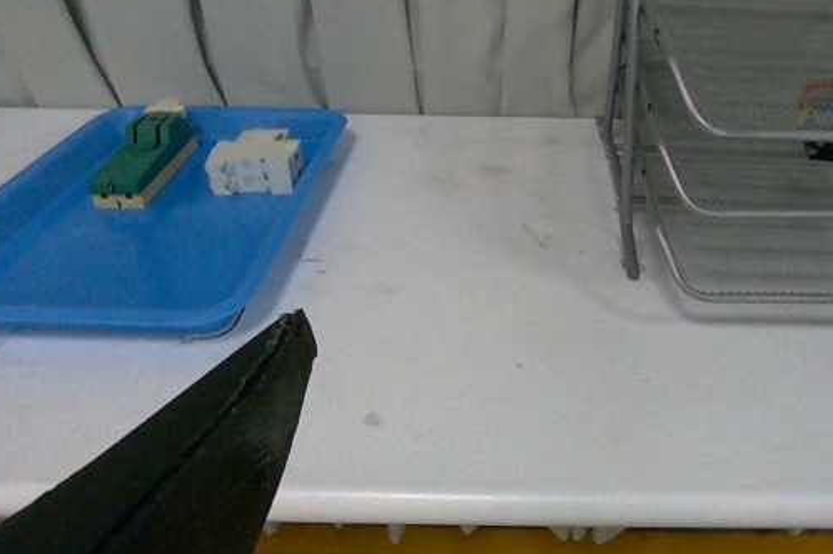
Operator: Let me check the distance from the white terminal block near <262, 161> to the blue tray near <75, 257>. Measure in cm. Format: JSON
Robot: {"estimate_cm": 16.5}
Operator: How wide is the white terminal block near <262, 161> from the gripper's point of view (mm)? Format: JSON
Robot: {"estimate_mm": 84}
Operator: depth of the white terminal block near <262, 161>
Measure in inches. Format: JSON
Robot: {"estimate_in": 23.7}
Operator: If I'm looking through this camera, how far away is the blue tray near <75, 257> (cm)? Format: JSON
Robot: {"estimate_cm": 53.1}
